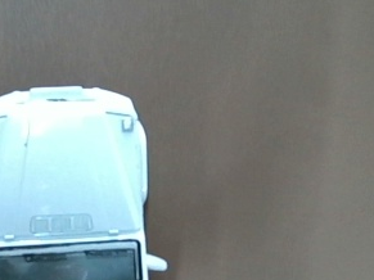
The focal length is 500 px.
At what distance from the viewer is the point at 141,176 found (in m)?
0.142

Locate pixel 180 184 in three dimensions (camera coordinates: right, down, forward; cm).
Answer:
(-0.3, 1.5, 17.3)

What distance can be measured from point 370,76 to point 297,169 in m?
0.040

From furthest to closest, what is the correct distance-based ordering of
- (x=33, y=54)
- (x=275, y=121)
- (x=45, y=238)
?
(x=275, y=121)
(x=33, y=54)
(x=45, y=238)

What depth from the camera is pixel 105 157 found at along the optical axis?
0.446ft

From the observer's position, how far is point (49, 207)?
0.130m

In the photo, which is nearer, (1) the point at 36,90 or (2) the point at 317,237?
(1) the point at 36,90

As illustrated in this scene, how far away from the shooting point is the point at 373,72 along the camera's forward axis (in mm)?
186

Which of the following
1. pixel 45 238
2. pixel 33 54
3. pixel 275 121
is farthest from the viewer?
pixel 275 121

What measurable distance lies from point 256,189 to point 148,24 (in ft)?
0.221

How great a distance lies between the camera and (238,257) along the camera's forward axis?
180mm

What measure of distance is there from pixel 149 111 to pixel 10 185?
0.057 m

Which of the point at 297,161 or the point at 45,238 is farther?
the point at 297,161

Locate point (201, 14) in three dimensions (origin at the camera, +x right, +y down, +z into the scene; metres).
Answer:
(0.004, -0.041, 0.170)

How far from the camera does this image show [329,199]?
186mm

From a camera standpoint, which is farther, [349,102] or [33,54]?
[349,102]

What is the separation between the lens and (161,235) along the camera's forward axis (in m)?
0.173

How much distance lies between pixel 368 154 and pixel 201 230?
0.213 feet

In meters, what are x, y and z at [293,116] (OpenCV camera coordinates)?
(0.036, -0.008, 0.180)

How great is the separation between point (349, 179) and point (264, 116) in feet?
0.128

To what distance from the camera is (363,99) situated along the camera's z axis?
0.610 feet

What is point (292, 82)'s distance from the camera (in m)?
0.179
